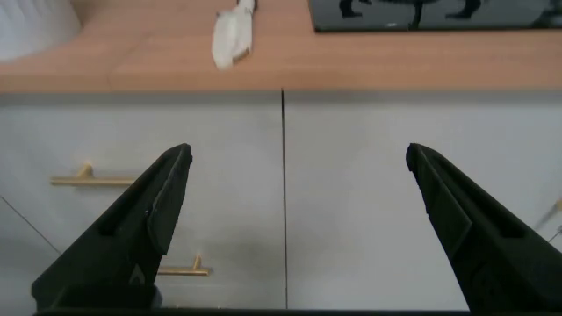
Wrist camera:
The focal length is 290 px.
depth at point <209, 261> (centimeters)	58.0
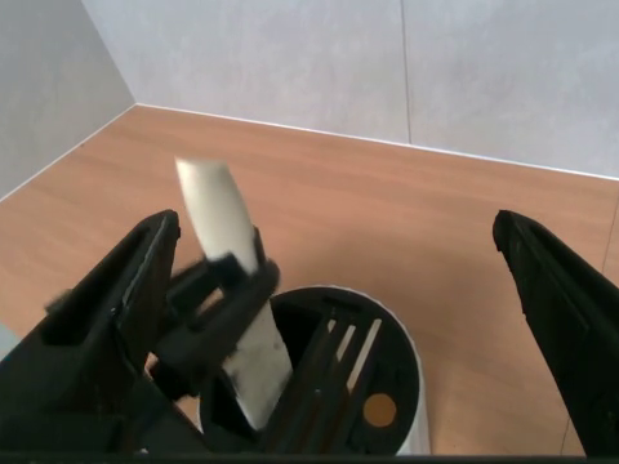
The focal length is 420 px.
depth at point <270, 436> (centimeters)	26.1
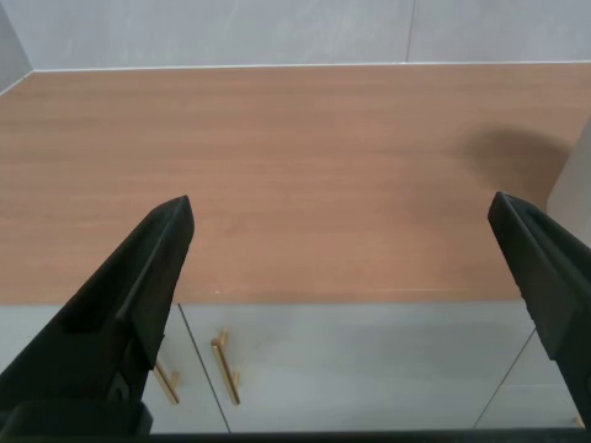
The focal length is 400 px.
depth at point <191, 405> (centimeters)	56.9
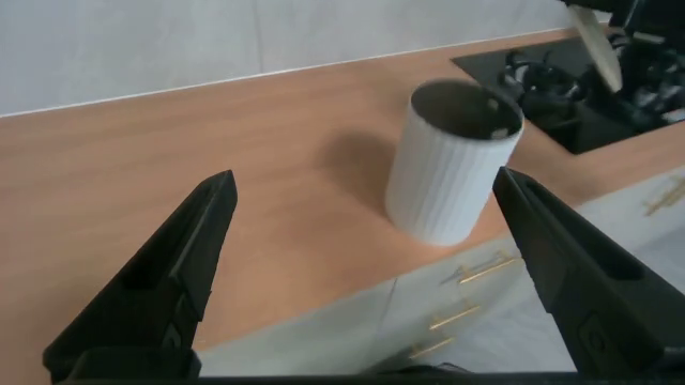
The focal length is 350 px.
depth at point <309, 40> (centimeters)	81.9
